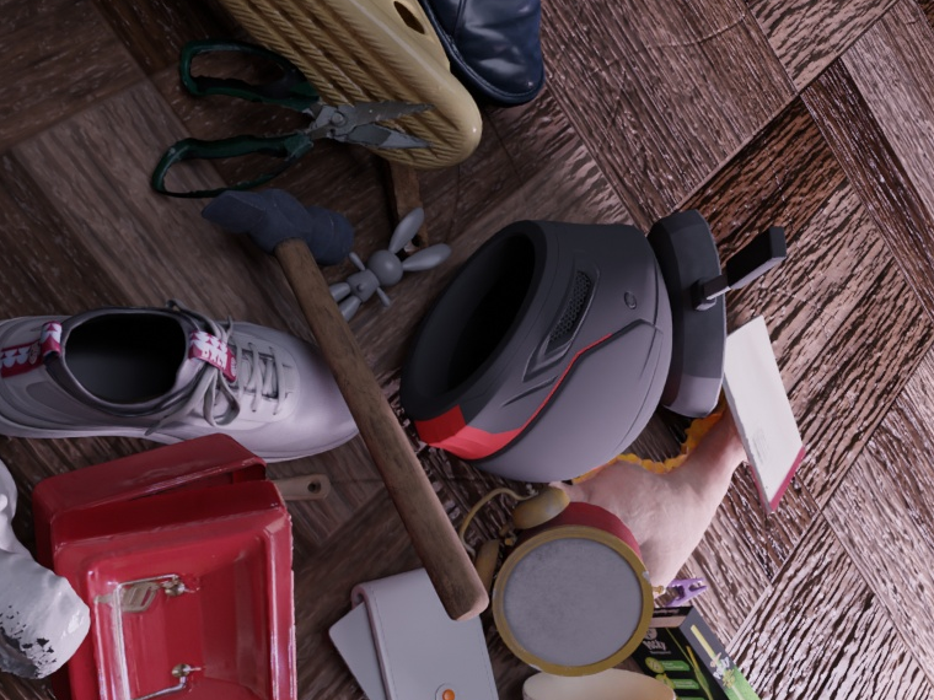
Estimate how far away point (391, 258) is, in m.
0.836
